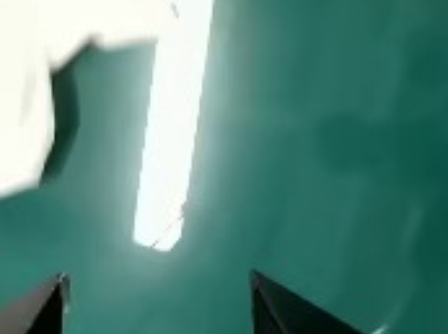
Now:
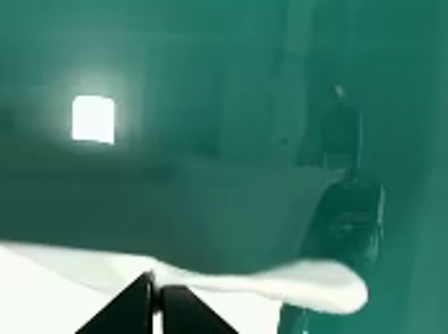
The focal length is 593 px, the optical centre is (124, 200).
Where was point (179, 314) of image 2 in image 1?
on the gripper
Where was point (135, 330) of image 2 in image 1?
on the gripper
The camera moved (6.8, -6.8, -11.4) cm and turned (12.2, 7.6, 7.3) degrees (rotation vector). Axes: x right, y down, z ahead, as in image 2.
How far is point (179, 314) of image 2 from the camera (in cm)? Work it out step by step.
In image 1: it moves with the camera, so can't triangulate
Depth by eye ~ 13.5 cm
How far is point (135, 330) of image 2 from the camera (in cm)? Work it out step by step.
In image 1: it moves with the camera, so can't triangulate
Depth by eye ~ 12.8 cm
